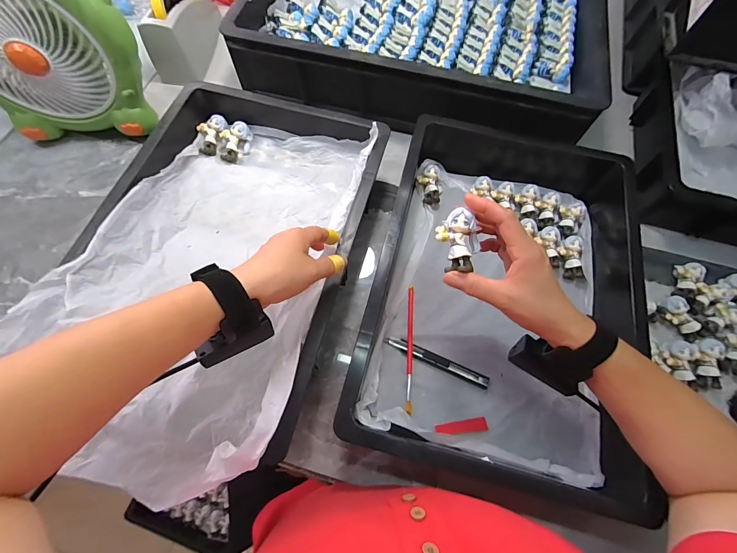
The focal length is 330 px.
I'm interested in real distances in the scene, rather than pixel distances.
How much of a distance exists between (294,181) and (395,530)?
1.410 feet

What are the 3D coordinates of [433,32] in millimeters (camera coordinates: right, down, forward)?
(113, -421, 576)

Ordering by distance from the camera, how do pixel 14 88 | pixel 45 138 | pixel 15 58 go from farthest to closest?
pixel 45 138 > pixel 14 88 > pixel 15 58

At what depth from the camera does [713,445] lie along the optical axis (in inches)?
10.19

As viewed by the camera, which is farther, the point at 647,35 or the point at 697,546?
the point at 647,35

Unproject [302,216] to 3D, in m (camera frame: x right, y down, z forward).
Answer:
(-0.092, -0.083, 0.464)

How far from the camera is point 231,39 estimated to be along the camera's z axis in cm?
51.5

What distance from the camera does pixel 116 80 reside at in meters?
0.480

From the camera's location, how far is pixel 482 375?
419 millimetres

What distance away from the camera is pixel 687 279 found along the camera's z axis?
436 mm

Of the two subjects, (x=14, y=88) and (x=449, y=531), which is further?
(x=14, y=88)

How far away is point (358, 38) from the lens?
56.7 centimetres

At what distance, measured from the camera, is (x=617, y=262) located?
1.501 feet

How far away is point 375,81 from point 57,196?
20.81 inches

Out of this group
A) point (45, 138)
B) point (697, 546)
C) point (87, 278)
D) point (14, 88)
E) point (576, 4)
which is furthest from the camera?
point (576, 4)

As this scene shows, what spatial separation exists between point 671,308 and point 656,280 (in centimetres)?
5.5

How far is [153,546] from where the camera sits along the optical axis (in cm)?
94.7

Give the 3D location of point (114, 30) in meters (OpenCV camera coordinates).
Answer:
(-0.335, -0.325, 0.440)

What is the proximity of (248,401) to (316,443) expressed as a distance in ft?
0.393

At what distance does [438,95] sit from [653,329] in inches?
17.04

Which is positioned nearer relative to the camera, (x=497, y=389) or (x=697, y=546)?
(x=697, y=546)

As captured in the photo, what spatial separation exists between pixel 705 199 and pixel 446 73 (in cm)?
37.4

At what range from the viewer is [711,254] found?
466 mm
